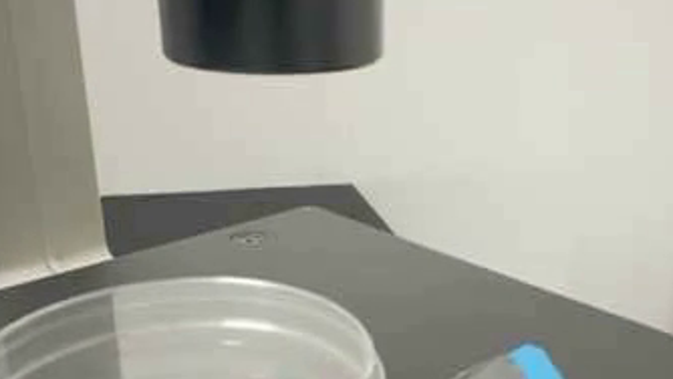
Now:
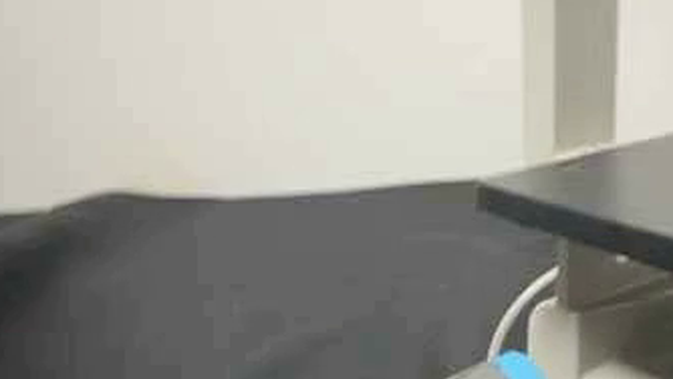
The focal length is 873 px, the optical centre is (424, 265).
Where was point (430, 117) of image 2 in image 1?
hidden
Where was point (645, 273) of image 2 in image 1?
out of view
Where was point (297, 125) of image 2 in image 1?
out of view
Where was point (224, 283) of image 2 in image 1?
out of view
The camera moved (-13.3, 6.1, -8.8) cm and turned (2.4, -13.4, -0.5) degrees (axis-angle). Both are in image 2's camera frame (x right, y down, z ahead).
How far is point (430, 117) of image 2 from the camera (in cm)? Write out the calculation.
Match in image 1: hidden, so can't triangulate
Estimated depth ≈ 95.8 cm
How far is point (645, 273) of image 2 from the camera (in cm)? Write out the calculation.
Match in image 1: out of view, so can't triangulate
Estimated depth ≈ 35.9 cm
